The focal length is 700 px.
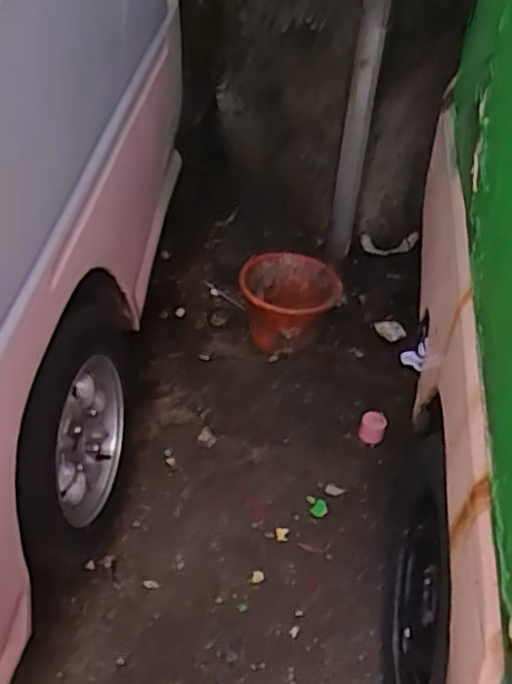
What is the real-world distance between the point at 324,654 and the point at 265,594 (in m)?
0.164

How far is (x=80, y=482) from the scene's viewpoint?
52.05 inches

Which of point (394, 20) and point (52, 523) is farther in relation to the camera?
point (394, 20)

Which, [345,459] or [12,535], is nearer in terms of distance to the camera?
[12,535]

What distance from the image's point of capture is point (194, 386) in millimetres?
1770

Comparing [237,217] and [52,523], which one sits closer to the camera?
[52,523]

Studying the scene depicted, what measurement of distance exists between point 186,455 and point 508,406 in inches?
39.83

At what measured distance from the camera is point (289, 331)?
1751 millimetres

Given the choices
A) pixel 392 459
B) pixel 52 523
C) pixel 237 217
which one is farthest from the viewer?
pixel 237 217

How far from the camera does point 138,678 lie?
1289 mm

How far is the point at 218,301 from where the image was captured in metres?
1.961

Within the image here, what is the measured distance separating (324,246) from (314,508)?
90.2 centimetres

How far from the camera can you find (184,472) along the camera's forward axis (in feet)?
5.207

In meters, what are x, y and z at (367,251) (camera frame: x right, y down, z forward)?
(0.334, -0.270, 2.102)

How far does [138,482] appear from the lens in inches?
60.81

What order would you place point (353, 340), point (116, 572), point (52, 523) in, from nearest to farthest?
point (52, 523), point (116, 572), point (353, 340)

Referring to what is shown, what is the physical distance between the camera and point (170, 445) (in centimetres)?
163.2

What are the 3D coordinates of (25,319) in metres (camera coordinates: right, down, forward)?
(-0.323, -0.031, 0.985)

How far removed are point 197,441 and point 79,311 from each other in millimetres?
441

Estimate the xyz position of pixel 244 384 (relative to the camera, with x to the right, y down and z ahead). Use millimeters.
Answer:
(-30, 109, 1764)

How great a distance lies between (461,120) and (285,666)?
1021 millimetres

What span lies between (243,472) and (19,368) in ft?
2.454

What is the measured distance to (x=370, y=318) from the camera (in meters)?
1.955
